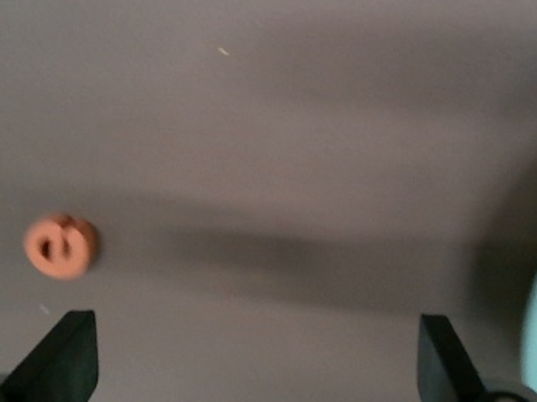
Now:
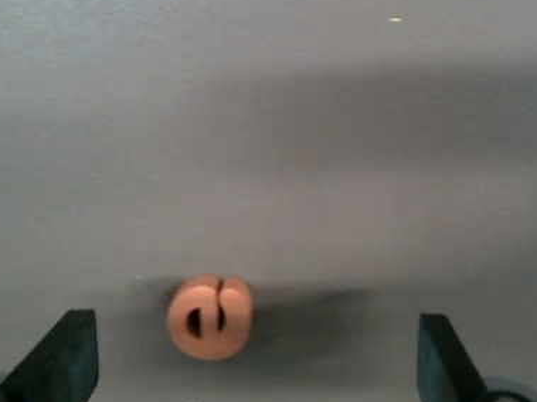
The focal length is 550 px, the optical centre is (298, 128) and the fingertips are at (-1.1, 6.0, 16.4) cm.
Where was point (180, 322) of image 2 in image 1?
[35, 243]
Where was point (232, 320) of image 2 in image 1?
[74, 252]
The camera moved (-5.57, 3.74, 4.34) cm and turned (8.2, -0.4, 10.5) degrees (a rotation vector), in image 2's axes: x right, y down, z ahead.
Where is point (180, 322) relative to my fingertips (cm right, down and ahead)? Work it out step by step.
Match in image 1: (35, 243)
Lens distortion: small
Without the rotation = (35, 243) rotated by (-8.2, 0.4, -10.5) degrees = (61, 376)
Shift in x = 61 - 180 = -119 px
Pixels from centre = 61 - 298 = -237 px
Depth = (focal length * move right - pixels from centre * move ahead) / shift = (550 * (-5.57) - (-237) * 4.34) / (-119) = (-3063.5 - (-1028.58)) / (-119) = -2034.92 / (-119) = 17.1 cm
Right of the camera = (x - centre x) * depth / focal length = (180 - 298) * 17.1 / 550 = -3.7 cm
Down from the camera = (y - centre y) * depth / focal length = (322 - 128) * 17.1 / 550 = 6.0 cm
Offset = (right, down, depth) - fingertips = (-3.7, 6.0, 17.1) - (-1.1, 6.0, 16.4) = (-2.6, 0.0, 0.7) cm
Is that point where the fingertips would close? maybe
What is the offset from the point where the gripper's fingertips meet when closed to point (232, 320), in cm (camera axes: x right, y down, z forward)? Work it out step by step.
Match in image 1: (74, 252)
Lens distortion: small
Without the rotation = (74, 252) rotated by (-8.2, 0.4, -10.5) degrees = (102, 378)
Shift in x = 102 - 232 = -130 px
Pixels from centre = 102 - 298 = -196 px
Depth = (focal length * move right - pixels from centre * move ahead) / shift = (550 * (-5.57) - (-196) * 4.34) / (-130) = (-3063.5 - (-850.64)) / (-130) = -2212.86 / (-130) = 17.0 cm
Right of the camera = (x - centre x) * depth / focal length = (232 - 298) * 17.0 / 550 = -2.0 cm
Down from the camera = (y - centre y) * depth / focal length = (320 - 128) * 17.0 / 550 = 5.9 cm
Offset = (right, down, depth) - fingertips = (-2.0, 5.9, 17.0) - (-1.1, 6.0, 16.4) = (-0.9, -0.1, 0.6) cm
Is that point where the fingertips would close? maybe
